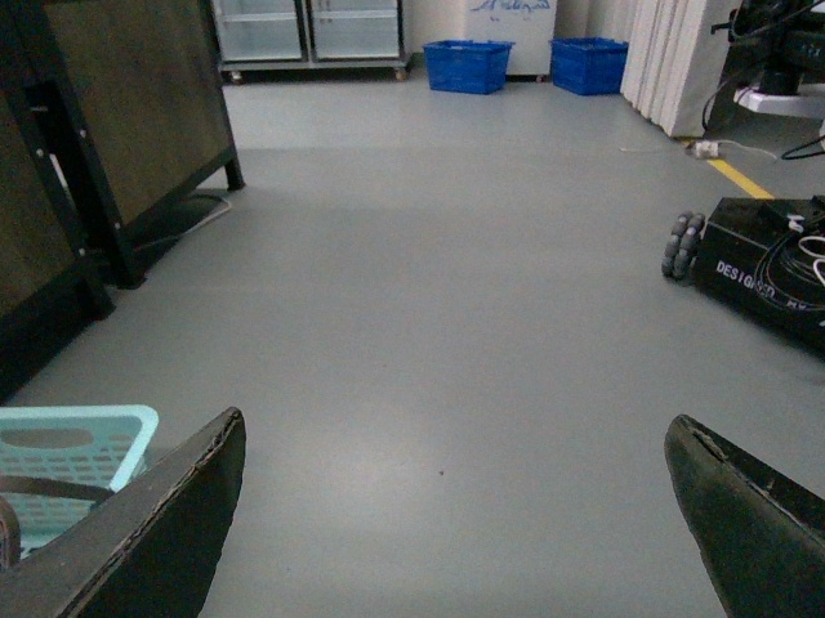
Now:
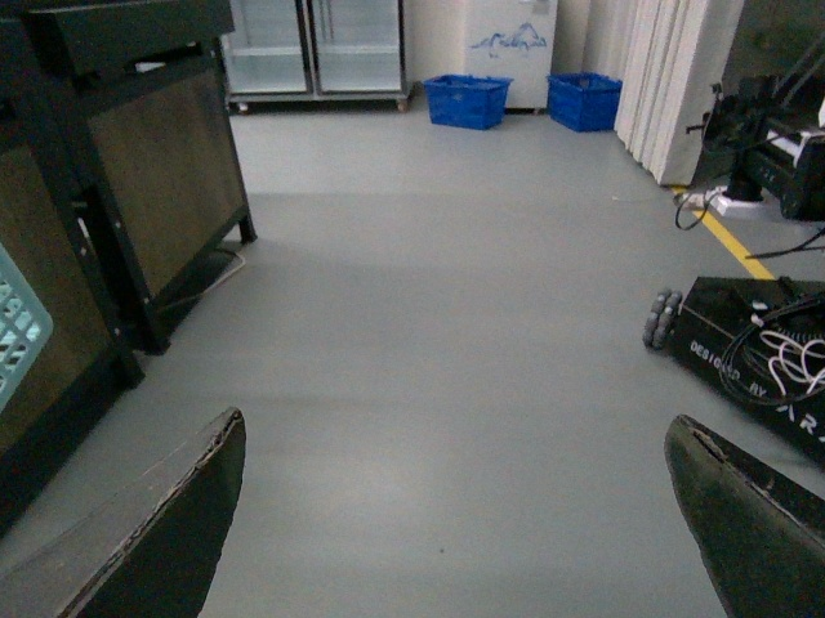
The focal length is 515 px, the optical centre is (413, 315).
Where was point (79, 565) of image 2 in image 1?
on the gripper
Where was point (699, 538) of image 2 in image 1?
on the gripper
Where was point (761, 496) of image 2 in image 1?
on the gripper
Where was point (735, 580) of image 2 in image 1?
on the gripper
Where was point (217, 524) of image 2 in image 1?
on the gripper
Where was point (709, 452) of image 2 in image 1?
on the gripper
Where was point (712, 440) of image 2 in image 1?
on the gripper
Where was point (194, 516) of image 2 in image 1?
on the gripper
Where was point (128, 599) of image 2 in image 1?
on the gripper
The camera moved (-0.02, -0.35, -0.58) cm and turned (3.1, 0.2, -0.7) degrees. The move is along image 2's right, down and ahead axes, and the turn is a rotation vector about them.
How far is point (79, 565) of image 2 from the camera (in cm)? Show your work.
Match in image 1: it moves with the camera, so can't triangulate
Estimated depth ≈ 6.1 cm
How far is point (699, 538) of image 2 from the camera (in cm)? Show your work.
Match in image 1: it moves with the camera, so can't triangulate
Estimated depth ≈ 8.9 cm
